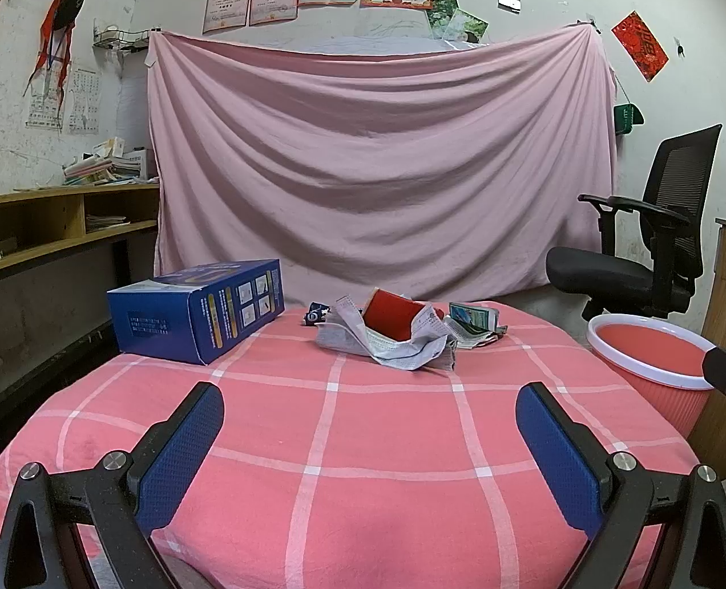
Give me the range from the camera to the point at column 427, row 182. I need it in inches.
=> 45.5 inches
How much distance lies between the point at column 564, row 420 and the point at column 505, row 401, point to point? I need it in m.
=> 0.200 metres
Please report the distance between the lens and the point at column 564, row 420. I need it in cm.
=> 8.2 centimetres
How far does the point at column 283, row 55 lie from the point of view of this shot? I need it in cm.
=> 101.6 centimetres
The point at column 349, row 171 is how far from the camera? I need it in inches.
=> 44.6 inches
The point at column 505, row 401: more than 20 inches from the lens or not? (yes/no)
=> no
